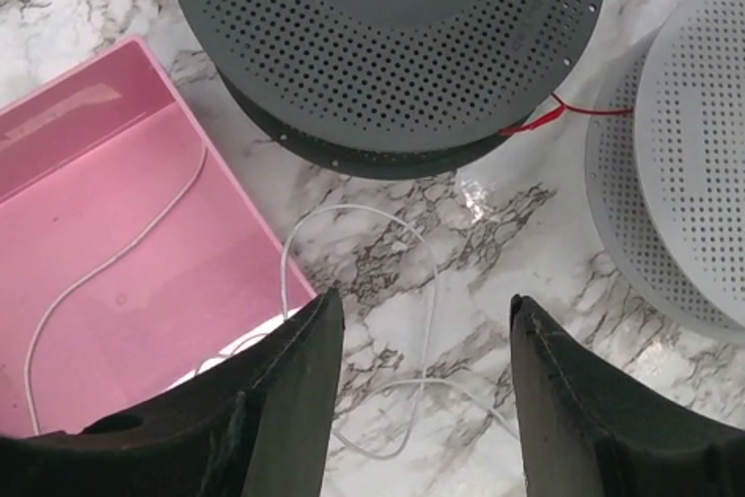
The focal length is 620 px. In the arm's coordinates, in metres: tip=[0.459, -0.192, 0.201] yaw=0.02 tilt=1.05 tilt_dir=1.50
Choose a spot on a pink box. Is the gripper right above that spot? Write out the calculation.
Pink box: pixel (62, 176)
Where the gripper would land: (388, 324)
Gap right in the picture ≈ -0.163 m
Gap up in the picture ≈ 0.072 m
Picture right, in the arm's axes = (cos(yaw), sin(yaw)) = (cos(0.02), sin(0.02)) = (1.000, 0.020)
Picture up, in the arm's axes = (-sin(yaw), cos(yaw)) = (-0.020, 1.000)
Move = gap right × picture right + gap up × picture up = -0.163 × (1.000, 0.020) + 0.072 × (-0.020, 1.000) = (-0.164, 0.069) m
New position = tip + move = (0.459, -0.192) + (-0.164, 0.069) = (0.295, -0.123) m
Distance to move = √((-0.164)² + 0.069²) = 0.178 m
Lined up (within 0.02 m)? 0.178 ≥ 0.02, so no
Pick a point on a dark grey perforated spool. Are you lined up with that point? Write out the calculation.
Dark grey perforated spool: pixel (373, 74)
Where the gripper would land: (388, 324)
Gap right in the picture ≈ -0.012 m
Gap up in the picture ≈ 0.106 m
Picture right, in the arm's axes = (cos(yaw), sin(yaw)) = (cos(0.02), sin(0.02)) = (1.000, 0.020)
Picture up, in the arm's axes = (-sin(yaw), cos(yaw)) = (-0.020, 1.000)
Move = gap right × picture right + gap up × picture up = -0.012 × (1.000, 0.020) + 0.106 × (-0.020, 1.000) = (-0.014, 0.106) m
New position = tip + move = (0.459, -0.192) + (-0.014, 0.106) = (0.445, -0.086) m
Distance to move = √((-0.014)² + 0.106²) = 0.107 m
Lined up (within 0.02 m)? 0.107 ≥ 0.02, so no
